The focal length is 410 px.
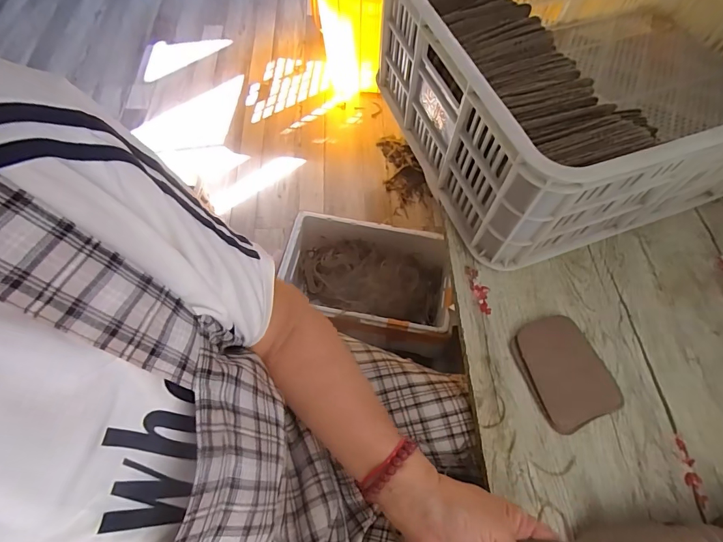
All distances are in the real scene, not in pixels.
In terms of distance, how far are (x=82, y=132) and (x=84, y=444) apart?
13.8cm

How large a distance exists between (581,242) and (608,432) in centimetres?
24.6

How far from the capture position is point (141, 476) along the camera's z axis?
0.208m

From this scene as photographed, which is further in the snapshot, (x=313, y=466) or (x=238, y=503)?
(x=313, y=466)

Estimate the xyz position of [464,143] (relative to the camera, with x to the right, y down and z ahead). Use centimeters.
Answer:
(12.2, -15.2, 48.9)

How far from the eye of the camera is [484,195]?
492mm

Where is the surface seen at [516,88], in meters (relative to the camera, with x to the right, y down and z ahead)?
(0.168, -0.199, 0.448)

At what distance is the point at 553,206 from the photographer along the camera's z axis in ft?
1.398

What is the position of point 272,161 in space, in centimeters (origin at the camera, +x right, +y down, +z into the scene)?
(-32.3, -39.7, 148.5)

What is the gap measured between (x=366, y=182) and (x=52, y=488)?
1.302 m

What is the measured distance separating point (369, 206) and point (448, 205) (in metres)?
0.770

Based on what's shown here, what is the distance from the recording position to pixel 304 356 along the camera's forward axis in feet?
1.192

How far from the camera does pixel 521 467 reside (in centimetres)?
43.4

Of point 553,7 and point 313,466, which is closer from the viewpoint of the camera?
point 313,466

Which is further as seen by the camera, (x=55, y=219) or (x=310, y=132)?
(x=310, y=132)

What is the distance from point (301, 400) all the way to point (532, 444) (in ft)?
0.864

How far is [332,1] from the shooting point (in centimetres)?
141.9

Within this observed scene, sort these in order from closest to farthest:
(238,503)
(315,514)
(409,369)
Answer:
(238,503)
(315,514)
(409,369)

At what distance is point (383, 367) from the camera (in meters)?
0.501

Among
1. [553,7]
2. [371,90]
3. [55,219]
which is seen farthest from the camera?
[371,90]

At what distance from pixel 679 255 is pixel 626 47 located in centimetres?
46.0

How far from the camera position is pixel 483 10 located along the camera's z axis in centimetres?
51.5

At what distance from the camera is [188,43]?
1779mm
